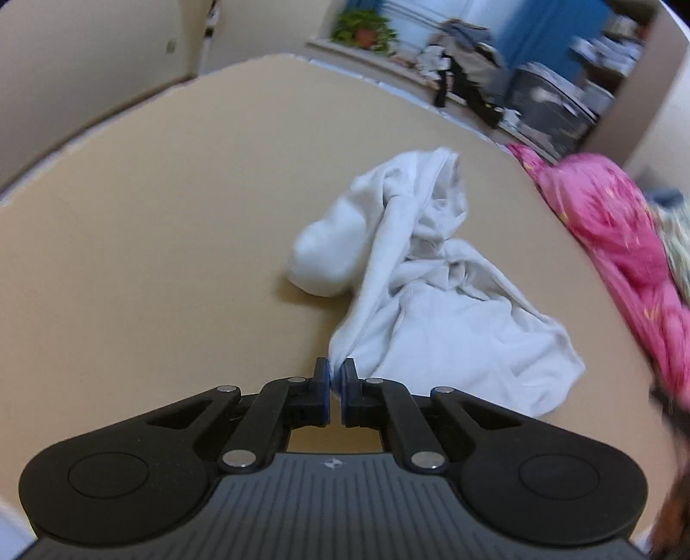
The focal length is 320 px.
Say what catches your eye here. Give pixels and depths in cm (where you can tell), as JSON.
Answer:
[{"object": "tan bed sheet", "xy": [172, 241], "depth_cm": 34.5}, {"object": "crumpled white garment", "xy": [436, 301]}]

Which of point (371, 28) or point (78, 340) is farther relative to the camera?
point (371, 28)

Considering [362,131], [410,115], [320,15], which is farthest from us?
[320,15]

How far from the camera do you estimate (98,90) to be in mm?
1047

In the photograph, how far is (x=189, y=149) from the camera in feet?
1.55

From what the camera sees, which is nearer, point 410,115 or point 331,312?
point 331,312

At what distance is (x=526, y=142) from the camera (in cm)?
166.2

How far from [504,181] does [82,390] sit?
47.10 inches

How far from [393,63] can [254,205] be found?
190.2cm

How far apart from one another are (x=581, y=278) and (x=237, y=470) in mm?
1000

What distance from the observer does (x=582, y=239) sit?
2.953 ft

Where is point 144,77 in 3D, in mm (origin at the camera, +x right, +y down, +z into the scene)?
(-1096, -1209, 1302)

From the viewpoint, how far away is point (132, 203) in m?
0.36

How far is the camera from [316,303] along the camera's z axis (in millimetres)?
361

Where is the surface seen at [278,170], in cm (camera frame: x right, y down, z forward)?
(-9.5, -19.6, 50.8)

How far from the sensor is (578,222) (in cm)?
90.0

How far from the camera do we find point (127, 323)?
26.5 centimetres

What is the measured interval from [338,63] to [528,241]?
1631 millimetres
